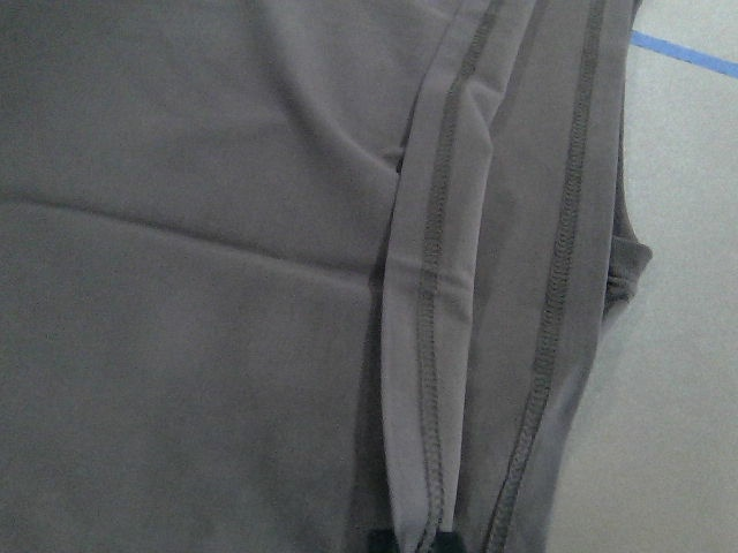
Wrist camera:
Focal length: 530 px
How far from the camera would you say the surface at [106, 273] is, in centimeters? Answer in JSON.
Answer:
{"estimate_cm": 20.0}
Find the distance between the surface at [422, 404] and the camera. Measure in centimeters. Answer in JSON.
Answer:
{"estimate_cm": 18.3}
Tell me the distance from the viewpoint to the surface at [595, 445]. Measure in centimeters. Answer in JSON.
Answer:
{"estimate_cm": 19.2}
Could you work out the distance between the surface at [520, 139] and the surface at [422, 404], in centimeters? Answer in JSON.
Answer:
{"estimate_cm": 13.2}
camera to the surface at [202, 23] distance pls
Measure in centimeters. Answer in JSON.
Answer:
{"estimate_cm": 25.3}
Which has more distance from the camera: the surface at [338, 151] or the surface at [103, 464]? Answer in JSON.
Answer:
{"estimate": "surface at [338, 151]"}
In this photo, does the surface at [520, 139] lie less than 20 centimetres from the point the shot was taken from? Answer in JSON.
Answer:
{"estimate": false}
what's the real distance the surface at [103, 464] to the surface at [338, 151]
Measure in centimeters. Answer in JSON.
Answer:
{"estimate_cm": 14.9}
